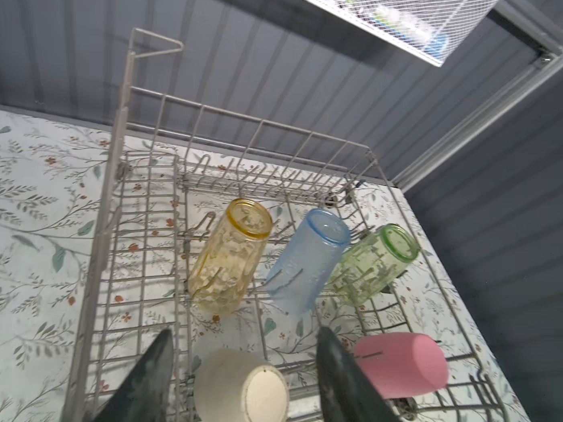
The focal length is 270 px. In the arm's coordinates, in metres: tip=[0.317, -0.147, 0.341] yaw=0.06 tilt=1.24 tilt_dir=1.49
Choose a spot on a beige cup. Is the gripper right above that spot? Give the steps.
Beige cup: at (241, 391)
Spot straight below the gripper: (137, 420)
Offset right in the picture ≈ 0.071 m
Offset up in the picture ≈ 0.013 m
Picture right, in the arm's axes = (cos(yaw), sin(yaw)) = (cos(0.06), sin(0.06)) = (0.998, 0.060)
Picture up, in the arm's axes = (-sin(yaw), cos(yaw)) = (-0.060, 0.998)
Move = offset right × picture right + offset up × picture up = 0.071 × (0.998, 0.060) + 0.013 × (-0.060, 0.998) = (0.070, 0.017) m
New position = tip + move = (0.317, -0.147) + (0.070, 0.017) = (0.387, -0.130) m
Length of the move = √(0.070² + 0.017²) = 0.072 m
Lined up (within 0.02 m)? 0.072 ≥ 0.02, so no
